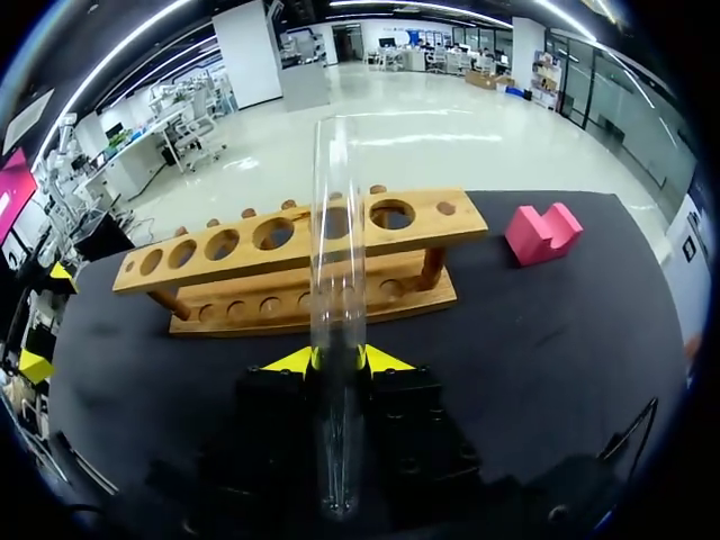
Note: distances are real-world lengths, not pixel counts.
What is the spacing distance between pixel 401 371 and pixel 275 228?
0.094 metres

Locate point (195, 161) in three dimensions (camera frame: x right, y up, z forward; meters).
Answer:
(-1.845, 1.235, 2.313)

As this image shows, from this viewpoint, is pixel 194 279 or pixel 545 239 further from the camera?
pixel 545 239

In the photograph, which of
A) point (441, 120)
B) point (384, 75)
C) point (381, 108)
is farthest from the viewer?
point (384, 75)

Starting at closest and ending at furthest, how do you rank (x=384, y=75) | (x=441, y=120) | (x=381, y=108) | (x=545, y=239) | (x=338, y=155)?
(x=338, y=155)
(x=545, y=239)
(x=441, y=120)
(x=381, y=108)
(x=384, y=75)

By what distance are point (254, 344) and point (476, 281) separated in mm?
182

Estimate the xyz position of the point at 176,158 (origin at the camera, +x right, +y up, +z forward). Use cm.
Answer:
(-210.8, 129.3, 220.2)

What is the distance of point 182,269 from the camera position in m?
0.108

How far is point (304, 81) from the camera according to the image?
261.7 cm

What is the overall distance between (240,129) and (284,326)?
3653mm

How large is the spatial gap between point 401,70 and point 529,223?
239.61 inches

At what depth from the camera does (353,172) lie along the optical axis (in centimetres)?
10.1

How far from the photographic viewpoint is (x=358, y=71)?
4.074 m

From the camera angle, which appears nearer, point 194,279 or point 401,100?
point 194,279

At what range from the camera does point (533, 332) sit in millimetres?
138

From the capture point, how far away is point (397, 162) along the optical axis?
1762 mm

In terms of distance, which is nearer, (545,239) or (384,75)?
(545,239)

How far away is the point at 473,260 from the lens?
0.613 feet

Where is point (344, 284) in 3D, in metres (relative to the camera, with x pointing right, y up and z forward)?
(0.000, -0.009, 0.091)

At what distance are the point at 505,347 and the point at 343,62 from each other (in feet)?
20.722

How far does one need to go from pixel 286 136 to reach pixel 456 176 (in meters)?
1.842

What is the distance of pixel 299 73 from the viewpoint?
8.248 ft

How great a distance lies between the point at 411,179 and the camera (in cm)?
160.7
